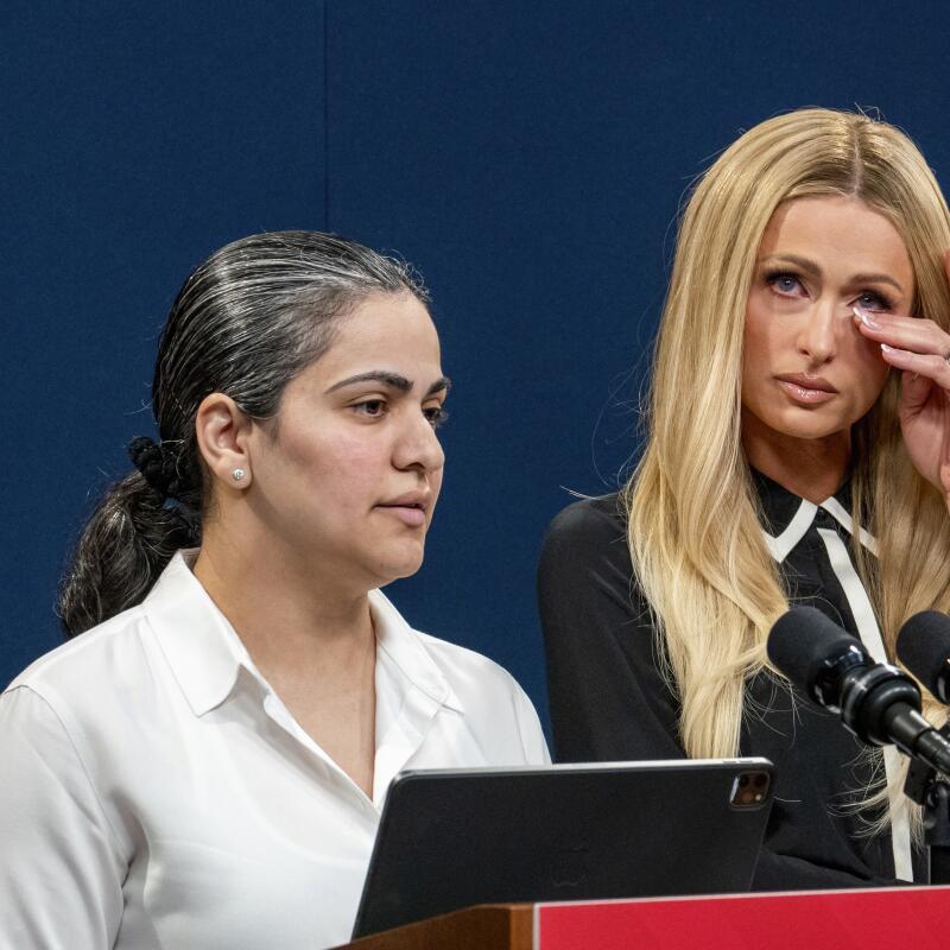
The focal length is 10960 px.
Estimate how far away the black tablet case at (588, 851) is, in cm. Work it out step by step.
Endpoints: (372, 857), (771, 806)
Actual size ≈ 25.2 cm
Apparent size = sqrt((771 - 372)^2 + (857 - 806)^2) = 402 px
Distance = focal length * actual size / apparent size = 10960 * 25.2 / 402 = 687.0 cm
